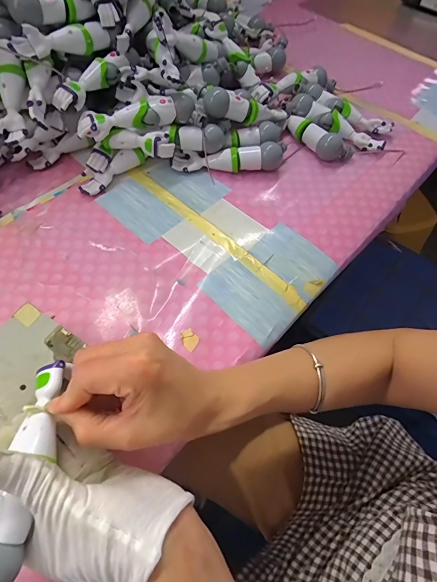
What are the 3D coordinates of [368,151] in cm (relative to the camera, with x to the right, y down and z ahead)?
(22.0, -20.5, 51.2)

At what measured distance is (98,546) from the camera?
19.3 cm

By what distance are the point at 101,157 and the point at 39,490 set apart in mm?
392

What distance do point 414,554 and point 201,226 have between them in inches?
14.20

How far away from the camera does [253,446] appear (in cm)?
39.8

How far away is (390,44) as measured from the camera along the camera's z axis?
0.69 metres

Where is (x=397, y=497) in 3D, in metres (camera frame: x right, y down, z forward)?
(0.198, 0.228, 0.387)

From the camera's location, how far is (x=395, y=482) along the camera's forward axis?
0.41 metres

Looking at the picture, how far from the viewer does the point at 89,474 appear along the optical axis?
0.804ft

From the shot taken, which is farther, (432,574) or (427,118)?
(427,118)

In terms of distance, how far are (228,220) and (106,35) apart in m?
0.29

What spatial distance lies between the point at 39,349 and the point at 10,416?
0.181 ft

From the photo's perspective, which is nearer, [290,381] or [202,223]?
[290,381]

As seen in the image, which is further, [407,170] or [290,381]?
[407,170]

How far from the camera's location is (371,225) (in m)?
0.46

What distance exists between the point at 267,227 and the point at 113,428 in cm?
30.3

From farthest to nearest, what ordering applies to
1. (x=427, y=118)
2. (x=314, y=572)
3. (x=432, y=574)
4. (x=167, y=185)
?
1. (x=427, y=118)
2. (x=167, y=185)
3. (x=314, y=572)
4. (x=432, y=574)

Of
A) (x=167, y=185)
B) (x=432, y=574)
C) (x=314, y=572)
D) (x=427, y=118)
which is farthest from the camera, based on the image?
(x=427, y=118)

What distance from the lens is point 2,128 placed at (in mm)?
426

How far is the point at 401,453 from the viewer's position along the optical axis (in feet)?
1.41

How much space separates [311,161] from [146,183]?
0.24 metres

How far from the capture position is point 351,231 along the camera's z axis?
1.482 ft

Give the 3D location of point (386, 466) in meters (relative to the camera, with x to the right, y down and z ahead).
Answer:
(0.197, 0.206, 0.411)
